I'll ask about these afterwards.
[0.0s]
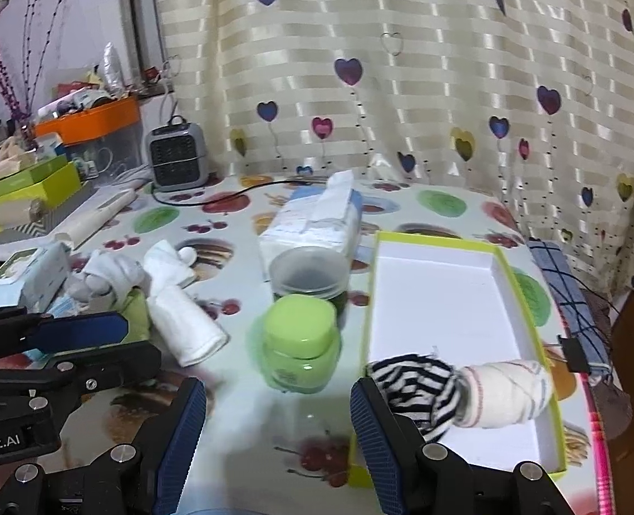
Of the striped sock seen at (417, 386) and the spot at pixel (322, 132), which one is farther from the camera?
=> the spot at pixel (322, 132)
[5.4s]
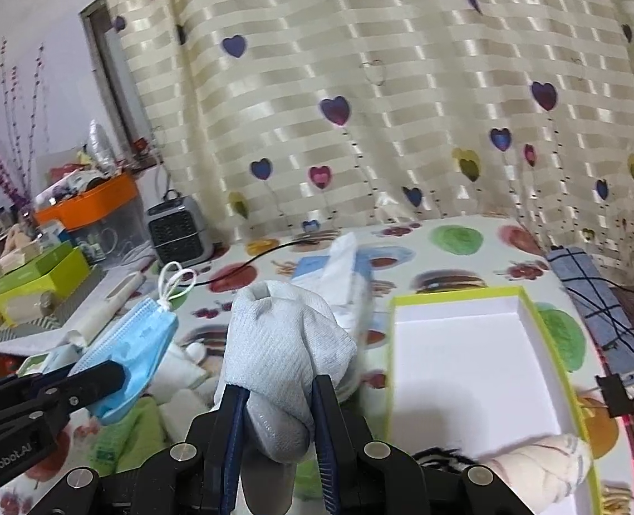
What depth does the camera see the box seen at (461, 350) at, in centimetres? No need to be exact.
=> 31 cm
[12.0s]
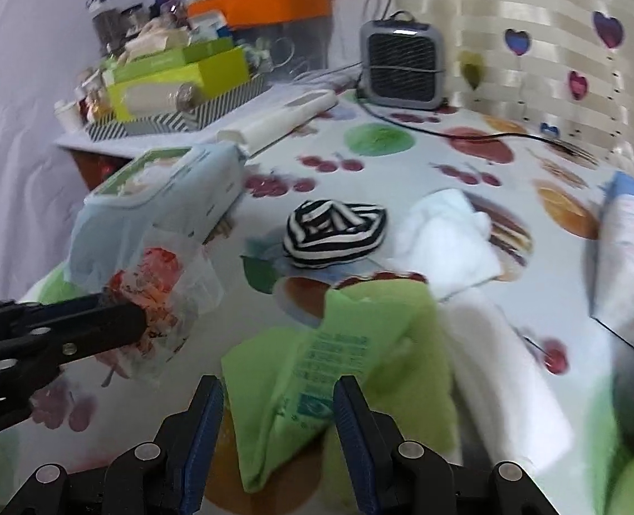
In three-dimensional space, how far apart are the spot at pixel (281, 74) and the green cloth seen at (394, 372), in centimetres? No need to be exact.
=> 67 cm
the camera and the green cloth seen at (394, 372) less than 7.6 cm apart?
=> no
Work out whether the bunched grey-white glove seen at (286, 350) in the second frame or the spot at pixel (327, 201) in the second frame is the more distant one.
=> the spot at pixel (327, 201) in the second frame
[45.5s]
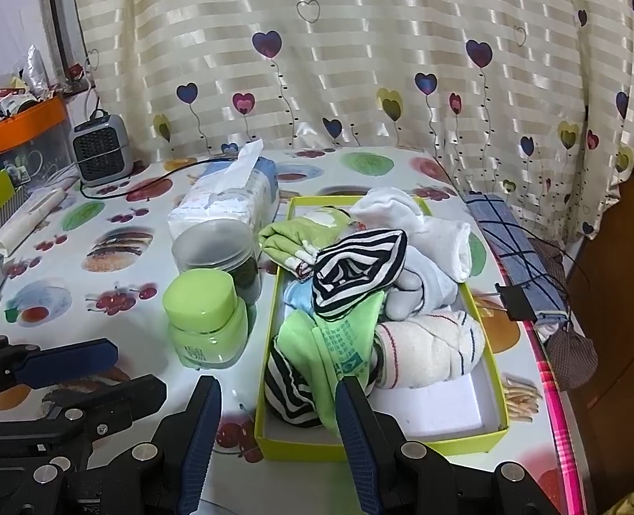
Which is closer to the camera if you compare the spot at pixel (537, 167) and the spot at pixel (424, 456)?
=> the spot at pixel (424, 456)
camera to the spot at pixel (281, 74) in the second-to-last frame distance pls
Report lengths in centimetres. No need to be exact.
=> 64 cm
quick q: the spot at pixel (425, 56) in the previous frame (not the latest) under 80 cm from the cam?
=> yes
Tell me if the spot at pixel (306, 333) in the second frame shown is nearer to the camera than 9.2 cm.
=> no
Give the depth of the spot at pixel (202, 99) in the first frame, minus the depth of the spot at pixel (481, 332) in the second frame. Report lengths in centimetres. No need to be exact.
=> 36 cm
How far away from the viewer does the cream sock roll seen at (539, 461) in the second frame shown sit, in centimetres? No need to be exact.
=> 15 cm
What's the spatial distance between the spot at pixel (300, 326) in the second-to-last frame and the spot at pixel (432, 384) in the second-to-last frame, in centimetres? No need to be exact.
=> 9 cm
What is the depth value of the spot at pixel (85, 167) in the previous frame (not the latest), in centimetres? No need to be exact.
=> 86 cm
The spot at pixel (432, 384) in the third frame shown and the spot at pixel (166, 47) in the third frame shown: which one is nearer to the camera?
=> the spot at pixel (432, 384) in the third frame shown
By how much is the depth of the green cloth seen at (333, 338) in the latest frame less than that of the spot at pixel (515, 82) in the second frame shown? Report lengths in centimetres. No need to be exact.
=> 33 cm
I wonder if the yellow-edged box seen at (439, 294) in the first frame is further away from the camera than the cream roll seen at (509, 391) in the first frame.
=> yes
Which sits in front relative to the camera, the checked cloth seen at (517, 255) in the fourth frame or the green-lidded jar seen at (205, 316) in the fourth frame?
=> the green-lidded jar
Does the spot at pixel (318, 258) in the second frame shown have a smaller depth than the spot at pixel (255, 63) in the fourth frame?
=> yes
